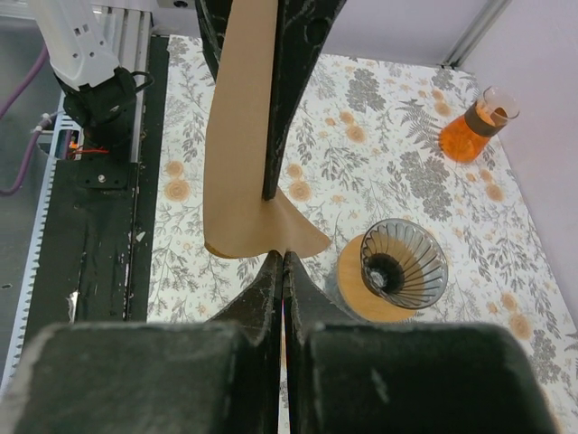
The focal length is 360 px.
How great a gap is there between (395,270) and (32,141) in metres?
0.57

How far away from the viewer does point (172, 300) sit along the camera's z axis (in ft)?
1.61

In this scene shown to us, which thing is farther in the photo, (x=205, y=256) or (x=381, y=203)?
(x=381, y=203)

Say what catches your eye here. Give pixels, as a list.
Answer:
- ribbed glass dripper [404,262]

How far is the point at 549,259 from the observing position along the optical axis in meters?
0.66

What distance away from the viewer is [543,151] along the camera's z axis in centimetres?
67.9

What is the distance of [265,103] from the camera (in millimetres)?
131

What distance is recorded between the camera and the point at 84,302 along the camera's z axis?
1.515 ft

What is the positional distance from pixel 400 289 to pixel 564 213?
424 mm

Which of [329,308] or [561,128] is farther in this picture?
[561,128]

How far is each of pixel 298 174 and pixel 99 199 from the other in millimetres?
319

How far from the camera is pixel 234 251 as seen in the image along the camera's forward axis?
135 millimetres

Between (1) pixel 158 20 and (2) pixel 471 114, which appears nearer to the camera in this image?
(2) pixel 471 114

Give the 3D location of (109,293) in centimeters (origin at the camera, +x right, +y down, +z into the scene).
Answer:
(-24.0, 10.1, 47.4)

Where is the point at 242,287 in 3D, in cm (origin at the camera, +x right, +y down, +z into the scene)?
(-6.6, 10.1, 51.9)

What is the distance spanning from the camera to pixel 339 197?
621 mm

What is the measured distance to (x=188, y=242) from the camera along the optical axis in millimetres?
530

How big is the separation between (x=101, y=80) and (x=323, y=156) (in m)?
0.37
